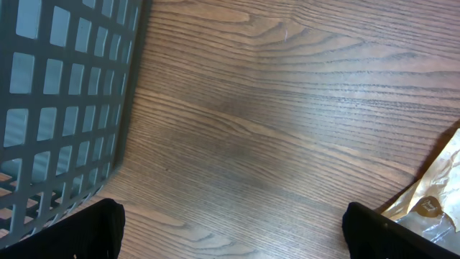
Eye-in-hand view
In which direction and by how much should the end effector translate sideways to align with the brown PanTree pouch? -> Right: 20.1 cm.
